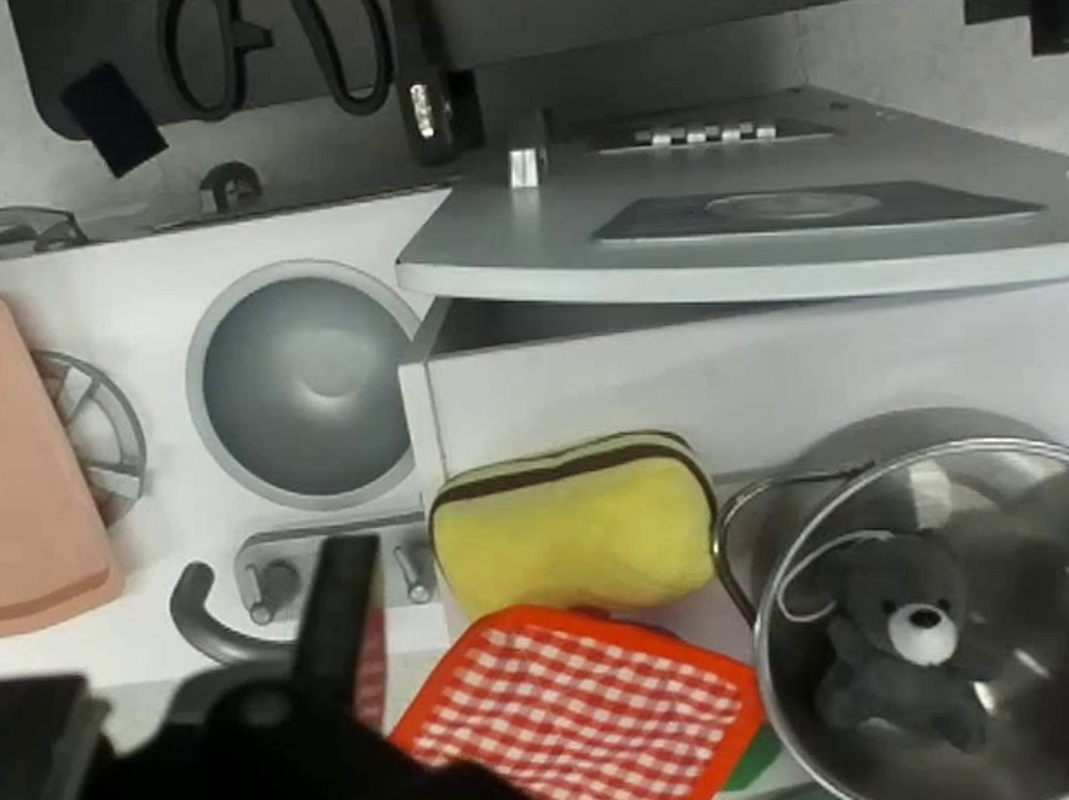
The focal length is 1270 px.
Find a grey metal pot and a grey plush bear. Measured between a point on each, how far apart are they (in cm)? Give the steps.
Grey metal pot: pixel (1028, 485), depth ≈ 39.0 cm
Grey plush bear: pixel (903, 676), depth ≈ 38.6 cm
Difference in the image plane ≈ 7.0 cm
Depth difference = 39.0 - 38.6 = 0.4 cm
Distance = √(difference in the image plane² + depth difference²) = √(7.0² + 0.4²) = 7.0 cm
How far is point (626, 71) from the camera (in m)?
1.181
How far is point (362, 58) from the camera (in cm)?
50.7
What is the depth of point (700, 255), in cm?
36.0
